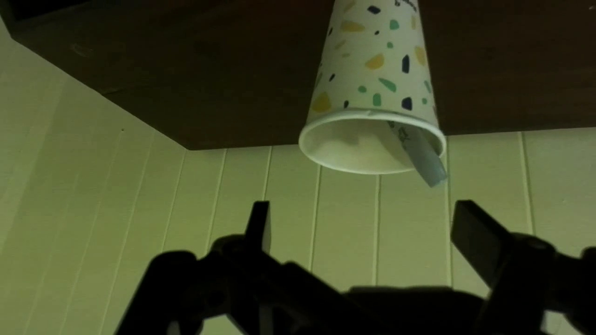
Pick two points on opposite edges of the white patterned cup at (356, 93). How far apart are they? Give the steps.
Actual span ≈ 7.1 cm
Edges: (313, 93), (433, 93)
Span in the image = 433 − 313 = 120 px
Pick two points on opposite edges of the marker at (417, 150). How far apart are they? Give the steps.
Actual span ≈ 1.4 cm
Edges: (408, 156), (429, 144)
Span in the image = √((429 − 408)² + (156 − 144)²) = 24 px
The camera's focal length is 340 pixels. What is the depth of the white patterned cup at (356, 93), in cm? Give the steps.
Distance = focal length × actual span / span in the image = 340 × 7.1 / 120 = 20.1 cm
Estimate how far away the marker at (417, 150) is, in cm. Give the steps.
Distance = focal length × actual span / span in the image = 340 × 1.4 / 24 = 19.8 cm
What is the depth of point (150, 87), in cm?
38.7
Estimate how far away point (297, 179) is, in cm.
49.7
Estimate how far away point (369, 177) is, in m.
0.46
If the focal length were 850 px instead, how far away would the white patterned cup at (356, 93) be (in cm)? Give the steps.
Distance = focal length × actual span / span in the image = 850 × 7.1 / 120 = 50.3 cm
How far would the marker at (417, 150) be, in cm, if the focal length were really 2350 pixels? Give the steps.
Distance = focal length × actual span / span in the image = 2350 × 1.4 / 24 = 137.1 cm
